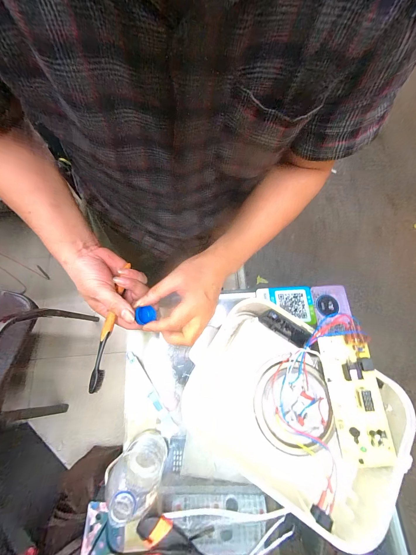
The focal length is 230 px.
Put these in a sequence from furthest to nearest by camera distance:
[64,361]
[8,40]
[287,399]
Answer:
[64,361], [287,399], [8,40]

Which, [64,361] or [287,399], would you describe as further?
[64,361]

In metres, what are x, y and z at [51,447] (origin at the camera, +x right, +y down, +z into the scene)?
(-0.769, 0.837, 1.144)

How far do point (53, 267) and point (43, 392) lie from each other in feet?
2.57

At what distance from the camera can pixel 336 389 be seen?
0.37 m

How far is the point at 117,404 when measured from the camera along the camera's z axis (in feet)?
4.27

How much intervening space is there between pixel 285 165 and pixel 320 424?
406 mm

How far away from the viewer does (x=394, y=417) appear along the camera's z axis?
0.37 meters

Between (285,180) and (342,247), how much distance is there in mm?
1611

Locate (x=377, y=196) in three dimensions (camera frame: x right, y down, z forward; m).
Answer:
(1.328, -0.632, 1.819)

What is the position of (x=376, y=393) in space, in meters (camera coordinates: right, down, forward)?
(0.262, 0.180, 0.361)

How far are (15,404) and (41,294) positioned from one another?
0.62 meters

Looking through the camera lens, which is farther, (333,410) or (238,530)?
(238,530)

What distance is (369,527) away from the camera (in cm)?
31.7

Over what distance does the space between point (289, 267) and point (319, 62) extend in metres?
1.52

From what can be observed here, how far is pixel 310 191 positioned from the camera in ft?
1.21

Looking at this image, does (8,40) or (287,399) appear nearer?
(8,40)

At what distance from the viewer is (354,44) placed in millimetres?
193

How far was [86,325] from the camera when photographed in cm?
135.8

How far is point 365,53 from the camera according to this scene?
200mm

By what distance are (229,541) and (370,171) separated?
2318 millimetres

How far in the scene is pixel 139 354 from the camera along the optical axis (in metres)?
0.47

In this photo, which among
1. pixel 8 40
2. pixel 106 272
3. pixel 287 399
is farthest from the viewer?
pixel 287 399
